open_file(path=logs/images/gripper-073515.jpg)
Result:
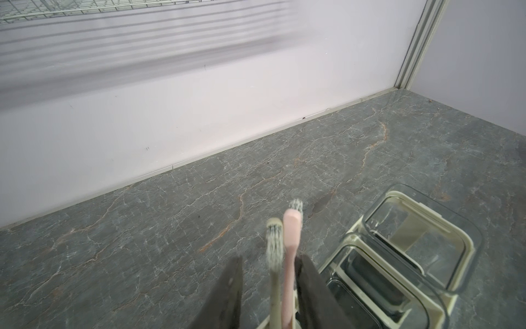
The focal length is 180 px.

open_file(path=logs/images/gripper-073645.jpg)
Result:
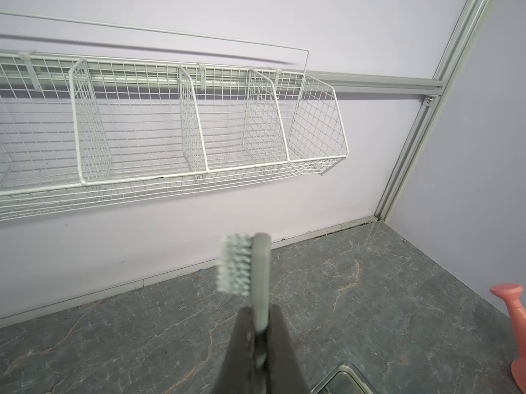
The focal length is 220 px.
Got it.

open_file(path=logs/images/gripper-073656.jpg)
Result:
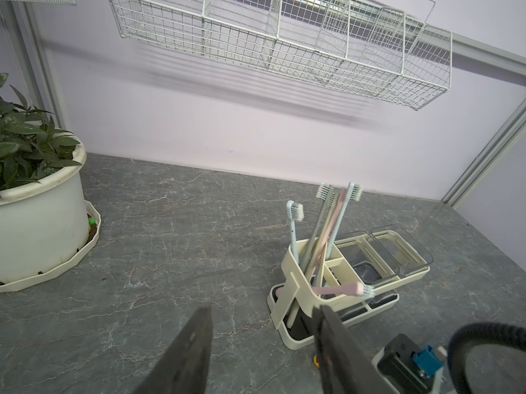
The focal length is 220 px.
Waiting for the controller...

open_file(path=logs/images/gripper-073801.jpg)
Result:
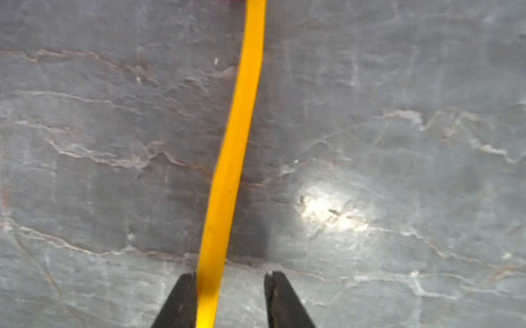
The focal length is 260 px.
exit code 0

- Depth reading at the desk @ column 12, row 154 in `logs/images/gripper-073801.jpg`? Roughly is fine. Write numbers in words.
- eight centimetres
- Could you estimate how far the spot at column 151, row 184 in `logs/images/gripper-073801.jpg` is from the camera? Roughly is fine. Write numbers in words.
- nine centimetres
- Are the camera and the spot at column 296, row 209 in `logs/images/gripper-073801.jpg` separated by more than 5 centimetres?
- yes
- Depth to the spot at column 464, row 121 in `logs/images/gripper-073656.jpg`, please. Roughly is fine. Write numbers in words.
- sixty-five centimetres
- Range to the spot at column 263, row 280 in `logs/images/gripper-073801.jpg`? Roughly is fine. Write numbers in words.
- eleven centimetres
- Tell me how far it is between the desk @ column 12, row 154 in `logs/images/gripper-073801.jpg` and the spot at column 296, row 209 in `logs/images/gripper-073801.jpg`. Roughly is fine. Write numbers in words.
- ten centimetres
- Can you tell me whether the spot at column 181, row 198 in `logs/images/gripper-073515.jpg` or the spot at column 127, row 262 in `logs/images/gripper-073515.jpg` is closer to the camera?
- the spot at column 127, row 262 in `logs/images/gripper-073515.jpg`
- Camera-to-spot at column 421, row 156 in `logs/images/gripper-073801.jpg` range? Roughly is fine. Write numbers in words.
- ten centimetres
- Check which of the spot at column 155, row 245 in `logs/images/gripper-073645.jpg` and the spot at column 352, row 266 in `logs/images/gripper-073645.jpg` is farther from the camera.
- the spot at column 352, row 266 in `logs/images/gripper-073645.jpg`
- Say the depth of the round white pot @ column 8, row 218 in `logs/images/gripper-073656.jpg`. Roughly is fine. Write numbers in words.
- twenty-two centimetres
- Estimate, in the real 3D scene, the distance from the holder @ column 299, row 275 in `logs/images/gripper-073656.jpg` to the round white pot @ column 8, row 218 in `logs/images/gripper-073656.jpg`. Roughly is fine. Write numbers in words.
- thirty-one centimetres
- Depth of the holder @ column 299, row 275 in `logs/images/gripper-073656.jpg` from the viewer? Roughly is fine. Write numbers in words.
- twenty-six centimetres
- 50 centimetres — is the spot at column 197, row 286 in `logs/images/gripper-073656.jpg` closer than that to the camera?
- yes
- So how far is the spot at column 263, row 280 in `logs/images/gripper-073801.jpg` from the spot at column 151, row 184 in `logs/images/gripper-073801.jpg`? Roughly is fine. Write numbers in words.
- six centimetres
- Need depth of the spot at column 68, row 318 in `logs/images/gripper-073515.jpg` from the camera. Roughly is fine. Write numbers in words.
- twenty-two centimetres
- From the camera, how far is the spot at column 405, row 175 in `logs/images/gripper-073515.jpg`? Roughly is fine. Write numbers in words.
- thirty-five centimetres
